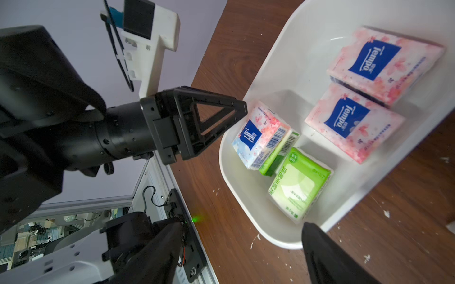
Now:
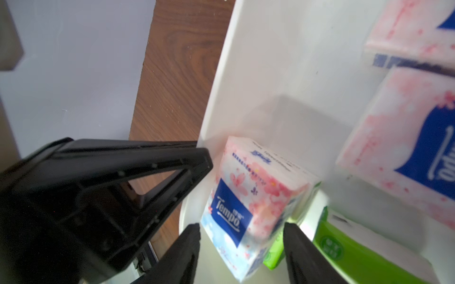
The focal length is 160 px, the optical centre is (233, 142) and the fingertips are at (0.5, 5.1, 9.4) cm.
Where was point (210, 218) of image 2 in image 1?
[238, 139]
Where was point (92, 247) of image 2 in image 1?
[189, 134]
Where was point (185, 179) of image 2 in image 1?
[232, 115]
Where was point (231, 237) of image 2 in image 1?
[248, 146]
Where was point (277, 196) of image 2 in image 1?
[274, 124]
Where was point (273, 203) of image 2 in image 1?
[272, 127]
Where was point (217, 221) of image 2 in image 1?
[242, 140]
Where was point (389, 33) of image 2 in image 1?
[334, 68]
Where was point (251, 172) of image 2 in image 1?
[265, 115]
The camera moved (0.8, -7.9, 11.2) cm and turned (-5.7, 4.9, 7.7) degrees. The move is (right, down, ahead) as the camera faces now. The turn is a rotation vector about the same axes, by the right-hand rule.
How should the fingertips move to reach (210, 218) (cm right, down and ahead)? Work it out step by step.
Match in image 1: (238, 139)
Lens distortion: small
Corrected for the turn = (238, 139) rotated by (5.7, -4.9, -7.7) degrees = (223, 123)
Disparity in y = 123 - 218 = -95 px
Pixels from centre = 123 - 142 = -19 px
Depth = (focal length × move down - pixels from centre × move ahead) / disparity = (160 × (-7.9) - (-19) × 11.2) / (-95) = (-1264 - (-212.8)) / (-95) = -1051.2 / (-95) = 11.1 cm
Right of the camera ≈ -1.6 cm
Down from the camera ≈ 4.9 cm
Offset = (right, down, depth) - fingertips = (-1.6, 4.9, 11.1) - (0.5, 5.1, 9.4) = (-2.1, -0.2, 1.7) cm
Between the fingers? no
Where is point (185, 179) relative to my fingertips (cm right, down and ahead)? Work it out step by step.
Match in image 1: (232, 115)
Lens distortion: small, but non-square pixels can throw off triangulation
Depth ≈ 10.3 cm
Right of the camera ≈ -3.1 cm
Down from the camera ≈ 2.2 cm
Offset = (right, down, depth) - fingertips = (-3.1, 2.2, 10.3) - (0.5, 5.1, 9.4) = (-3.6, -2.9, 0.9) cm
Between the fingers? no
